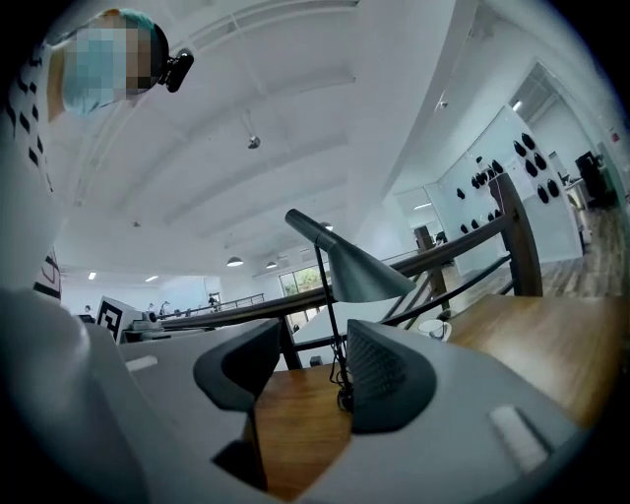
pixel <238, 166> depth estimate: 107.6 in.
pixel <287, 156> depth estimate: 114.9 in.
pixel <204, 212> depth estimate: 143.2 in.
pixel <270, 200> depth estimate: 167.5 in.
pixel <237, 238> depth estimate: 220.1 in.
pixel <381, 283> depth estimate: 9.0 in.
